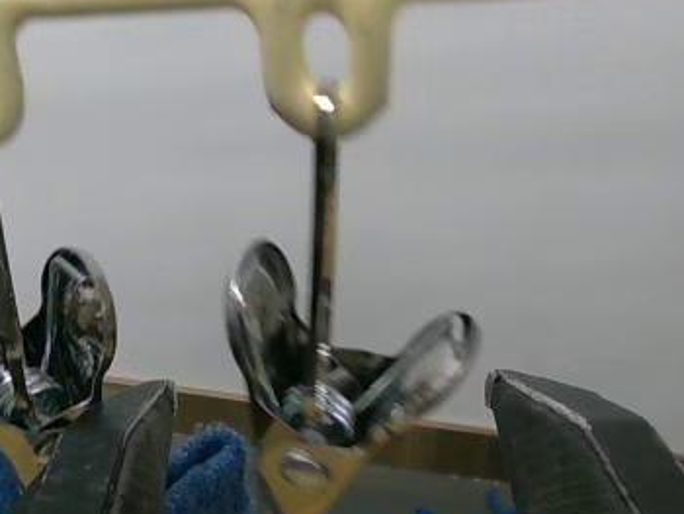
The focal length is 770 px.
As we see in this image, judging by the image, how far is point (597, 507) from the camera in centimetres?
7.7

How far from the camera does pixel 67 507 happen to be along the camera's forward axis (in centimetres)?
6.8

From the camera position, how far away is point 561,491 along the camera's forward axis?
0.085 m

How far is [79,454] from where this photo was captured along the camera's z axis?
0.075 m

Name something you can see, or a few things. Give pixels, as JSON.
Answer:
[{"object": "bare metal clip", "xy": [313, 423]}]
